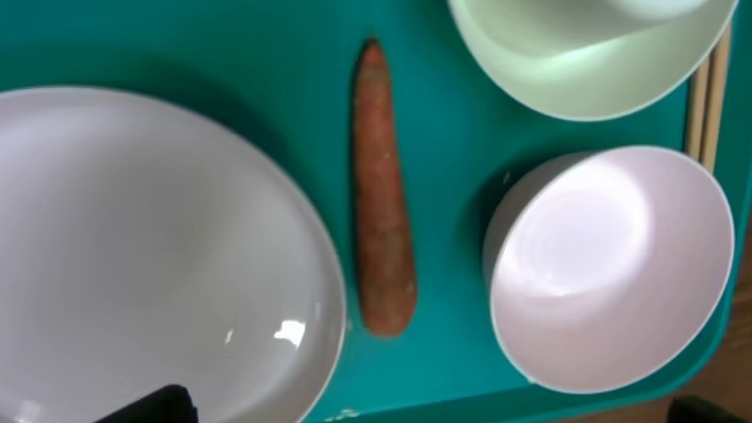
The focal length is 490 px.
Can you estimate how long the carrot at (385, 246) is?
5.1 inches
I'd like to know the width of the carrot at (385, 246).
0.8 inches
